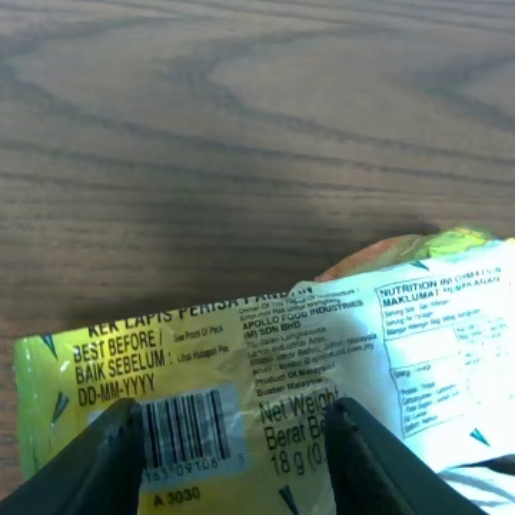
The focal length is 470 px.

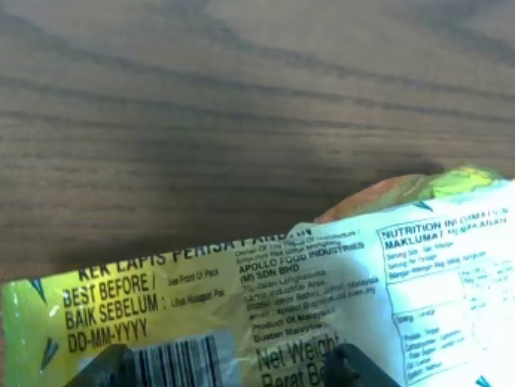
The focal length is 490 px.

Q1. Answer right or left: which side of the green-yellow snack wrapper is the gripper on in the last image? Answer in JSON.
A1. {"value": "left"}

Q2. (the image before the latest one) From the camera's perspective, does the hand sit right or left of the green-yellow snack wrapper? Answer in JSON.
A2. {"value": "left"}

